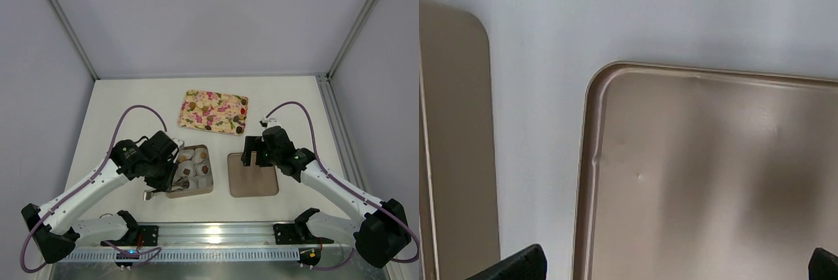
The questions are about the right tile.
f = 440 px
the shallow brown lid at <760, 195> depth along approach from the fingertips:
73 mm
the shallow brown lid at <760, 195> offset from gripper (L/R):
Right: 44 mm
